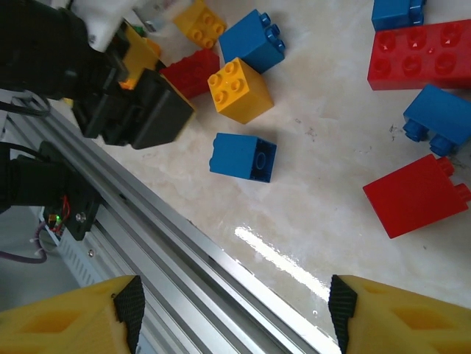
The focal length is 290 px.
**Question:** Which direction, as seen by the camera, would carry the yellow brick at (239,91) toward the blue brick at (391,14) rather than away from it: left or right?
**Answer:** Right.

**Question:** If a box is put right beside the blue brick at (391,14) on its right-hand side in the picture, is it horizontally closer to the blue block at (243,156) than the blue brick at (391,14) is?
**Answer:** No.

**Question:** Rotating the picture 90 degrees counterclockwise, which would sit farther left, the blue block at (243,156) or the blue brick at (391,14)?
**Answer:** The blue brick.

